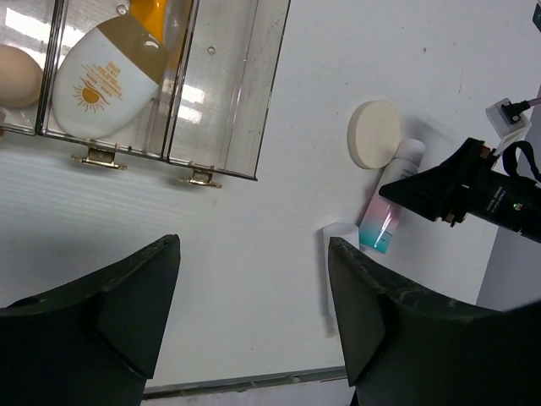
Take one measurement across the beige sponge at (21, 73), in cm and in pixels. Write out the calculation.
Physical size: about 3.6 cm
Edges: (21, 50), (21, 108)
Size in the image = 108 - 50 = 58 px
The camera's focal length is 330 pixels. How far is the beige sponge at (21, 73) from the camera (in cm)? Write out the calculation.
Depth = focal length * physical size / size in the image = 330 * 3.6 / 58 = 20.5 cm
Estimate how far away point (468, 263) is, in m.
0.651
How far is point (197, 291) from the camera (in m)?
0.351
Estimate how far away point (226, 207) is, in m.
0.350
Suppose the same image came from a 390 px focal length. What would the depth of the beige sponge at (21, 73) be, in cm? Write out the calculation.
Depth = focal length * physical size / size in the image = 390 * 3.6 / 58 = 24.2 cm
